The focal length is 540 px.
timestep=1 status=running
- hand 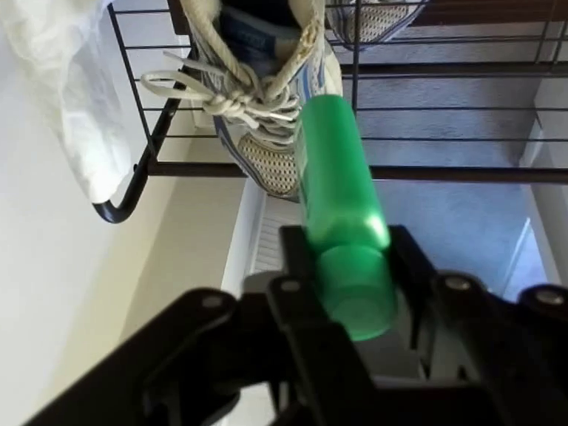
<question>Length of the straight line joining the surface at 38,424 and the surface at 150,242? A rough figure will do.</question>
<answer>131 centimetres.</answer>
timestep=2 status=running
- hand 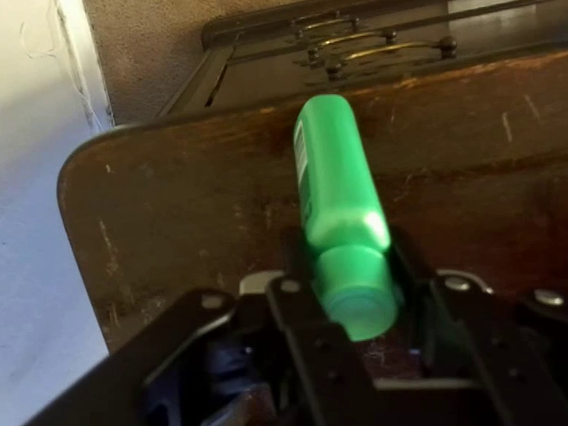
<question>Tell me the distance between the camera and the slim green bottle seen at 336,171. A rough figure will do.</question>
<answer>17 centimetres.</answer>
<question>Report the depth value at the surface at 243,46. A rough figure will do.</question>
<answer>66 centimetres.</answer>
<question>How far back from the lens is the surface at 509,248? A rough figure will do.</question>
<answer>25 centimetres.</answer>
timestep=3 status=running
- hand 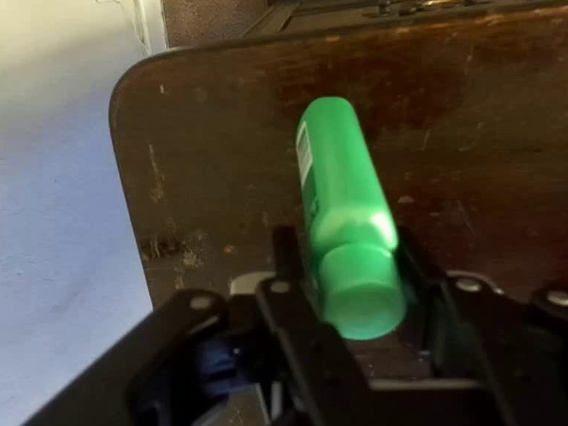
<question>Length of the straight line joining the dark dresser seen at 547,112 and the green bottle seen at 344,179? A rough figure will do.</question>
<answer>10 centimetres.</answer>
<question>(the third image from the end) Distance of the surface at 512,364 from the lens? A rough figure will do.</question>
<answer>9 centimetres.</answer>
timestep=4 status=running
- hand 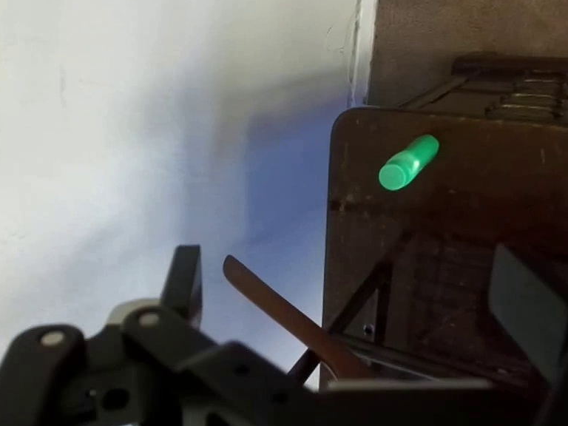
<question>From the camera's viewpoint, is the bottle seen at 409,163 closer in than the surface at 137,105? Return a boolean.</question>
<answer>True</answer>
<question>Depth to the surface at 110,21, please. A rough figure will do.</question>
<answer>57 centimetres.</answer>
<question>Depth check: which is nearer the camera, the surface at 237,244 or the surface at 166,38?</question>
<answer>The surface at 166,38.</answer>
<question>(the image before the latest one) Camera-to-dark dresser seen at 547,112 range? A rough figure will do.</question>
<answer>21 centimetres.</answer>
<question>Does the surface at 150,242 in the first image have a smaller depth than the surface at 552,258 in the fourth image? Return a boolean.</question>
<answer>False</answer>
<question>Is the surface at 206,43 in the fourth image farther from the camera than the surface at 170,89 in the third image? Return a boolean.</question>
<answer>True</answer>
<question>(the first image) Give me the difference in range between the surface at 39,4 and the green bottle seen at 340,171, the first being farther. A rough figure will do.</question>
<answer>13 centimetres.</answer>
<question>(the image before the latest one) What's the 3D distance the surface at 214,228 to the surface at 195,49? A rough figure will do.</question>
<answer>8 centimetres.</answer>
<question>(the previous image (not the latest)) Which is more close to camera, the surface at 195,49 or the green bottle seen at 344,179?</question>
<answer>The green bottle seen at 344,179.</answer>
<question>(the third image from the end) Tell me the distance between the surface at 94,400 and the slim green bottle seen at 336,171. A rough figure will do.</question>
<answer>11 centimetres.</answer>
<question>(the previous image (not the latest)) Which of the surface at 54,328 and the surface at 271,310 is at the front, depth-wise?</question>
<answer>The surface at 271,310.</answer>
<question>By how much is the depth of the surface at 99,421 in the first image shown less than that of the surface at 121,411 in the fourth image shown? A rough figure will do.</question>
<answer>3 centimetres.</answer>
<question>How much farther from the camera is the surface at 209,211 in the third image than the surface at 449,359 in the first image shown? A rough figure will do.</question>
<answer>12 centimetres.</answer>
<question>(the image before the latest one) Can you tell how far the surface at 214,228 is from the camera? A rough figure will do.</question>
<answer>25 centimetres.</answer>
